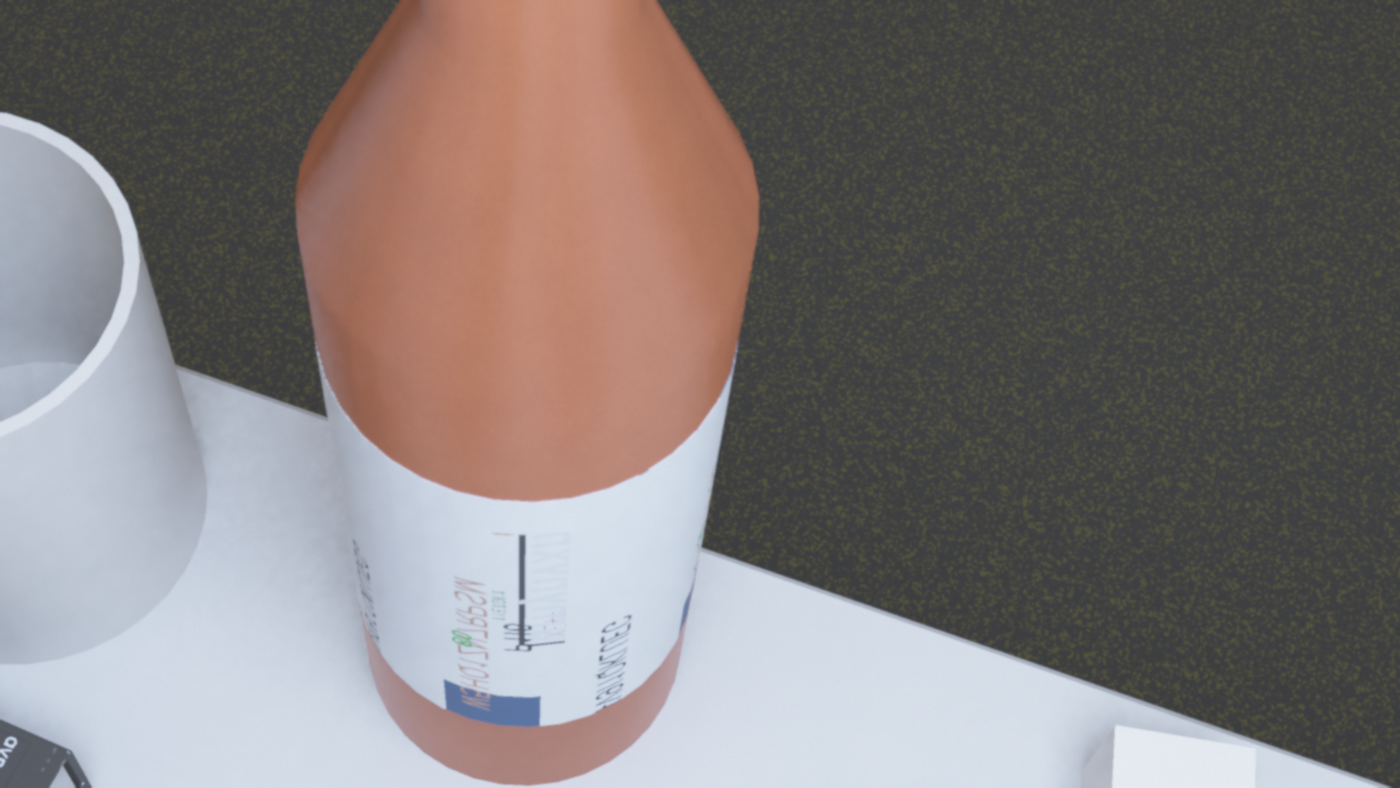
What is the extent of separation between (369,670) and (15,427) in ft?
0.404

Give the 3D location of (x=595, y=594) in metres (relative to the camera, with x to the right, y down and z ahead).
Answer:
(-0.020, 0.038, 0.391)

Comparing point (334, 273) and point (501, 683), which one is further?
point (501, 683)

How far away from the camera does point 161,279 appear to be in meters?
1.430

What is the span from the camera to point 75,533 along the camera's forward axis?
44.3cm

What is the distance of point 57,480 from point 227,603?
0.085m

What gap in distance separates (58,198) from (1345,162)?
1.282m

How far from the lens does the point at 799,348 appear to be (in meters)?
1.442

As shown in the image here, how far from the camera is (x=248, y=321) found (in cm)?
141.9

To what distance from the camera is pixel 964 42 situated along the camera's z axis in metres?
1.589

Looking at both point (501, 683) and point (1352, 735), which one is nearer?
point (501, 683)

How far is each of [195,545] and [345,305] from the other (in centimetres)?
20.0

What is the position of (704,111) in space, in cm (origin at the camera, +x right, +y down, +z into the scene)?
(0.1, -4.4, 31.8)

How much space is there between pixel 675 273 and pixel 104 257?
0.645 feet

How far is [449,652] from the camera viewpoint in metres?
0.417

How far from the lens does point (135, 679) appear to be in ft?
1.597

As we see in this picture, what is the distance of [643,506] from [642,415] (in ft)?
0.118

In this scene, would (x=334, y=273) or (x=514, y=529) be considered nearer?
(x=334, y=273)

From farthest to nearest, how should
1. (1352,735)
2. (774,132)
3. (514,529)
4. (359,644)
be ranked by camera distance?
(774,132) → (1352,735) → (359,644) → (514,529)

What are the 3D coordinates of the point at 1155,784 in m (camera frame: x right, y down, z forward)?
(0.102, 0.087, 0.459)

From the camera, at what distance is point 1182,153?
155.2 centimetres

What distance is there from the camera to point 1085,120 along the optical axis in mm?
1561

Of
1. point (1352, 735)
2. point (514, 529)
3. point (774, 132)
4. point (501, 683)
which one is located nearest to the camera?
point (514, 529)
